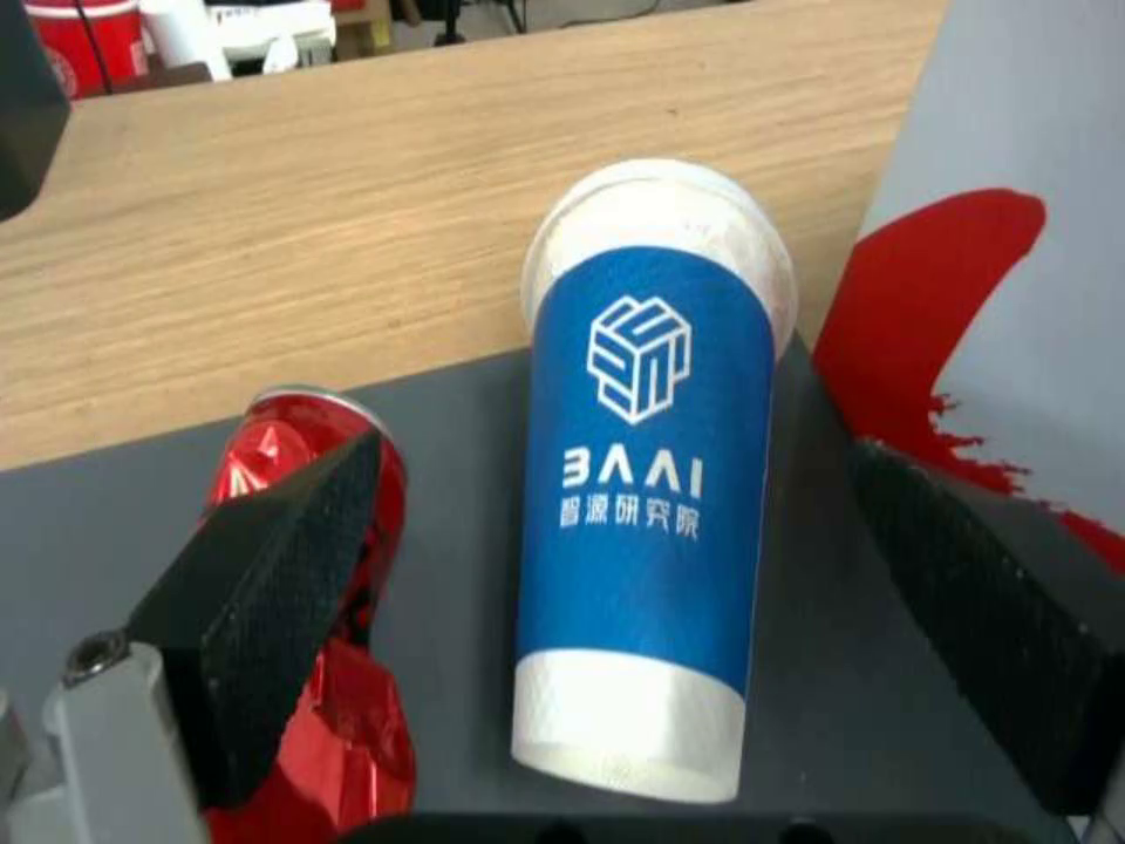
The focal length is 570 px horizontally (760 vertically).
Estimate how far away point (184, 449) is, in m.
0.23
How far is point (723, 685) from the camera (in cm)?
12.8
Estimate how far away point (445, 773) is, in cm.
16.6
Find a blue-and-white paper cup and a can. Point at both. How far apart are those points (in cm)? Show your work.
Blue-and-white paper cup: at (662, 291), depth ≈ 15.1 cm
Can: at (294, 423), depth ≈ 16.3 cm
Difference in the image plane ≈ 10.7 cm
Depth difference = 16.3 - 15.1 = 1.2 cm
Total distance = √(difference in the image plane² + depth difference²) = √(10.7² + 1.2²) = 10.8 cm
